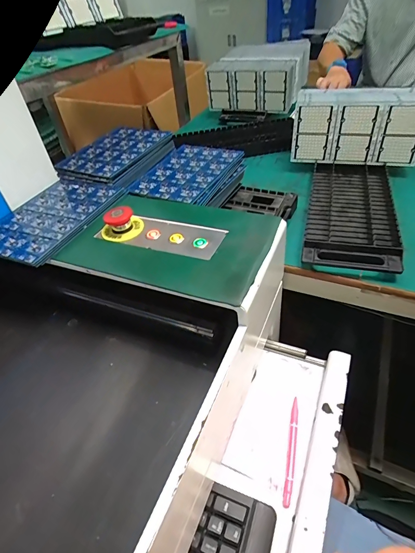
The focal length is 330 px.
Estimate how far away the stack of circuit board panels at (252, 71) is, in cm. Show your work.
Edge pixels: (206, 76), (307, 76)
Real span across the line of sight ~ 32.4 cm
Span in the image = 307 - 206 = 101 px
Depth = focal length * real span / span in the image = 330 * 32.4 / 101 = 105.9 cm
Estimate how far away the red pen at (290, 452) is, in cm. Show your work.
Edge pixels: (296, 397), (286, 508)
Real span across the line of sight ~ 14.0 cm
Span in the image = sqrt((296 - 286)**2 + (508 - 397)**2) = 111 px
Depth = focal length * real span / span in the image = 330 * 14.0 / 111 = 41.6 cm
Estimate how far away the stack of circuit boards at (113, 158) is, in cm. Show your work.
Edge pixels: (55, 168), (172, 135)
Real span across the line of sight ~ 23.0 cm
Span in the image = sqrt((172 - 55)**2 + (168 - 135)**2) = 122 px
Depth = focal length * real span / span in the image = 330 * 23.0 / 122 = 62.2 cm
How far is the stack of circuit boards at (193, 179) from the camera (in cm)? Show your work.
Edge pixels: (129, 193), (243, 153)
Real span across the line of sight ~ 21.8 cm
Span in the image = sqrt((243 - 129)**2 + (193 - 153)**2) = 121 px
Depth = focal length * real span / span in the image = 330 * 21.8 / 121 = 59.5 cm
